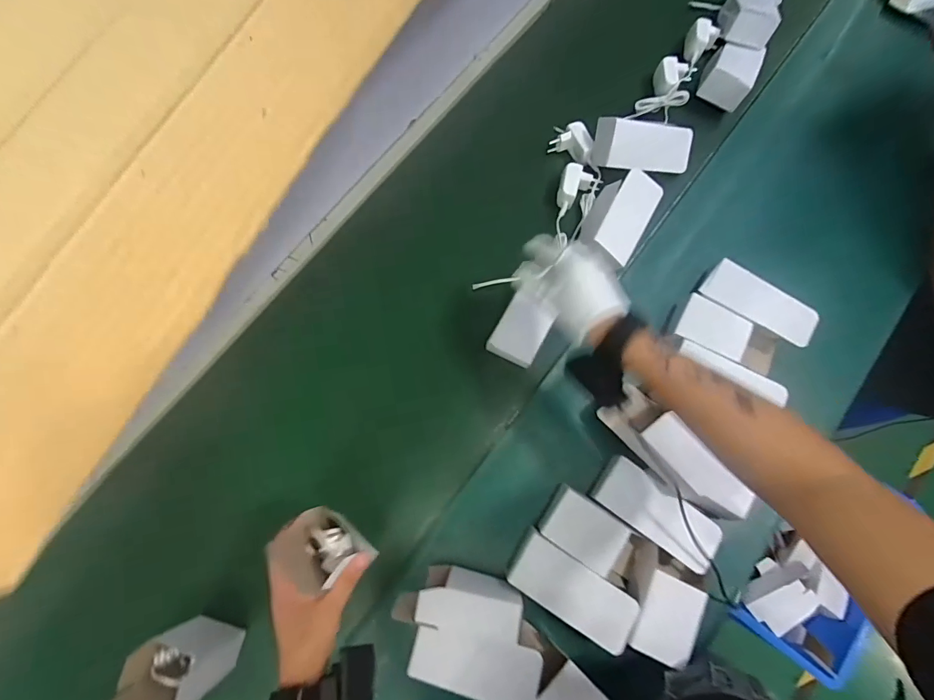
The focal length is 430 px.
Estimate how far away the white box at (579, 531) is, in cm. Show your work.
Opposite edges: (549, 505), (622, 556)
Actual span ~ 10.8 cm
Apparent span = sqrt((622 - 549)**2 + (556 - 505)**2) = 89 px
Distance from the camera = focal length * actual span / apparent span = 430 * 10.8 / 89 = 52.2 cm
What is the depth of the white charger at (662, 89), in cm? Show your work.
Opposite edges: (672, 56), (634, 118)
Actual span ~ 11.9 cm
Apparent span = sqrt((672 - 634)**2 + (118 - 56)**2) = 73 px
Distance from the camera = focal length * actual span / apparent span = 430 * 11.9 / 73 = 70.1 cm
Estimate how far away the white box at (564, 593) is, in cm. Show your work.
Opposite edges: (518, 554), (631, 632)
Actual span ~ 16.4 cm
Apparent span = sqrt((631 - 518)**2 + (632 - 554)**2) = 137 px
Distance from the camera = focal length * actual span / apparent span = 430 * 16.4 / 137 = 51.5 cm
